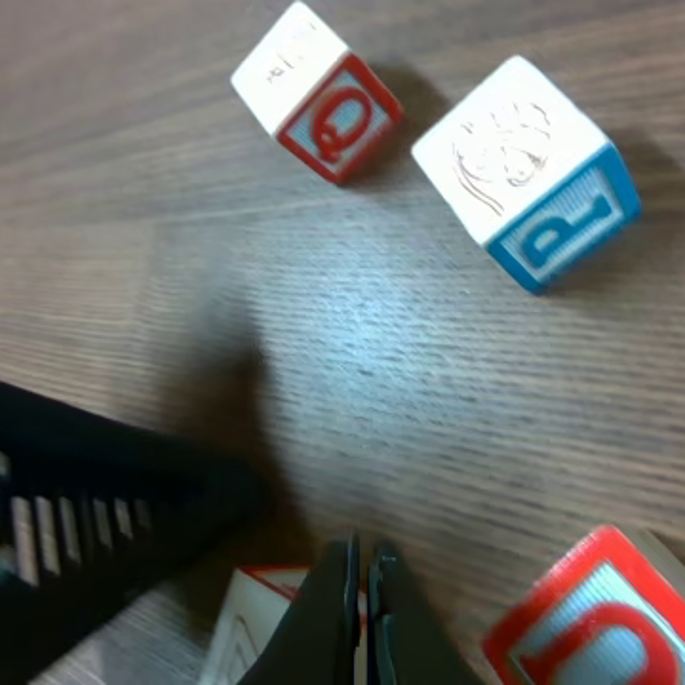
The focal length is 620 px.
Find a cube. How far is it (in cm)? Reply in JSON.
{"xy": [522, 162], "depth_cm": 11.6}
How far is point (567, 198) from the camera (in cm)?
11.7
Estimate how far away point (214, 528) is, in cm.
14.9
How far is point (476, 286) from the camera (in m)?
0.149
